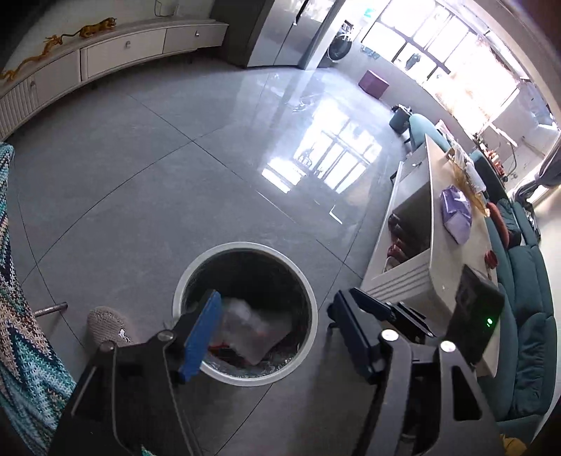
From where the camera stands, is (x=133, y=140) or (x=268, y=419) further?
(x=133, y=140)

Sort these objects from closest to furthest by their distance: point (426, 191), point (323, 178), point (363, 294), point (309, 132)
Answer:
point (363, 294) → point (426, 191) → point (323, 178) → point (309, 132)

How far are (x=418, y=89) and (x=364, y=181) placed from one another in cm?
290.2

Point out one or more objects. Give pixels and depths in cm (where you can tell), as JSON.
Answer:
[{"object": "teal sofa", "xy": [526, 316]}, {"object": "clear plastic bag", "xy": [252, 330]}, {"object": "teal zigzag cloth", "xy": [21, 344]}, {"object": "slipper", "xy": [109, 326], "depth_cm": 35.6}, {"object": "round white trash bin", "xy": [196, 277], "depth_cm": 34.4}, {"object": "low beige cabinet", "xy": [435, 253], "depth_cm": 35.9}]

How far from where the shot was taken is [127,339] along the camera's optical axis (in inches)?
14.65

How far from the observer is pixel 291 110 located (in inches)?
48.86

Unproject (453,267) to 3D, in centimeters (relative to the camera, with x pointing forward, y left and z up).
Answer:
(37.3, -40.6, -7.1)

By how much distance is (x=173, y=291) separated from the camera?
526 mm

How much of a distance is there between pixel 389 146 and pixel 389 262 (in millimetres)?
1469

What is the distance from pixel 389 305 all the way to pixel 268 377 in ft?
0.707

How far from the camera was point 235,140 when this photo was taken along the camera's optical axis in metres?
0.895

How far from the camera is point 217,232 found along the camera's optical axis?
661 millimetres

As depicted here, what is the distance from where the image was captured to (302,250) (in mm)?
746

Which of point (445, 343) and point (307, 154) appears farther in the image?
point (307, 154)

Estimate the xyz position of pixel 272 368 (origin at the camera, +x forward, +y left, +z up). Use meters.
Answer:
(0.310, 0.008, -0.220)

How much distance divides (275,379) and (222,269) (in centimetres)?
22.0

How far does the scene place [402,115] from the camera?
1827 mm

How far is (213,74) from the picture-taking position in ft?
3.852
